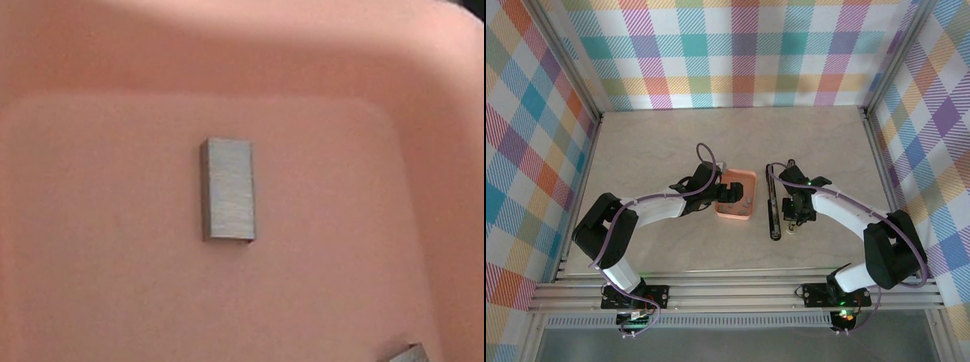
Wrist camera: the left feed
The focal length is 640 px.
Side to side, the width of the staples at x=229, y=189 is about 0.014 metres.
The object referred to as the staples at x=229, y=189 is roughly 0.028 metres long.
By my estimate, the salmon tray at x=236, y=7 is 0.142 metres from the camera.
The distance from the salmon tray at x=236, y=7 to the staples at x=229, y=189 is 0.046 metres.
Measured from the camera, the staples at x=229, y=189 are 0.166 metres away.
